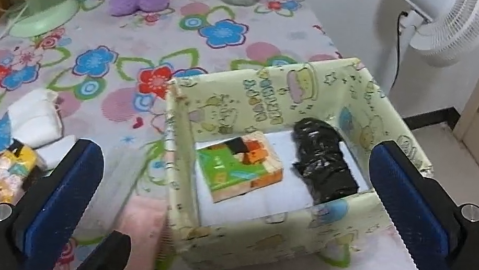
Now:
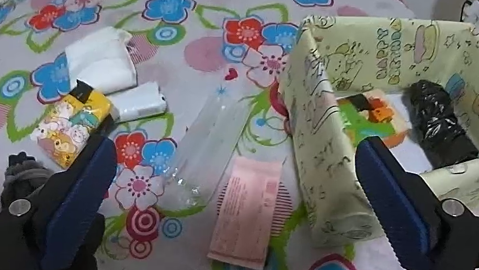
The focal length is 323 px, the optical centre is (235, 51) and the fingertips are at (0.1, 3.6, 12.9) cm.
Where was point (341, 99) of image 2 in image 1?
[218, 144]
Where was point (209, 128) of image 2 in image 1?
[112, 173]
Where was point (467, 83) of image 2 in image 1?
[354, 117]
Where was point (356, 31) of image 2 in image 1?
[221, 85]
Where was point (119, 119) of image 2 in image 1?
[46, 167]
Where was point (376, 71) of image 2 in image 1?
[254, 115]
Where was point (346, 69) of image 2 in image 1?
[222, 117]
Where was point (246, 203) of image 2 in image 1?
[136, 235]
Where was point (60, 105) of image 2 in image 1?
[1, 159]
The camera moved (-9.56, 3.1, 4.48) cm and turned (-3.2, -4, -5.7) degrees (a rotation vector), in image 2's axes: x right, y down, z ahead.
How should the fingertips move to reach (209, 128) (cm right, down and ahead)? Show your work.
Same point in image 1: (112, 173)
Lens distortion: too large to triangulate
Depth ≈ 28.6 cm
Right of the camera ≈ -2.3 cm
Down from the camera ≈ 7.0 cm
Offset = (right, down, depth) − fingertips = (-2.3, 7.0, 28.6) − (0.1, 3.6, 12.9) = (-2.4, 3.4, 15.7) cm
Would the fingertips close on that exact spot? no
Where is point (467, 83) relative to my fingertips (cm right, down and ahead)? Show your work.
Same point in image 1: (354, 117)
Lens distortion: too large to triangulate
Depth ≈ 26.1 cm
Right of the camera ≈ 23.3 cm
Down from the camera ≈ 3.3 cm
Offset = (right, down, depth) − fingertips = (23.3, 3.3, 26.1) − (0.1, 3.6, 12.9) = (23.2, -0.3, 13.2) cm
Would the fingertips close on that exact spot? no
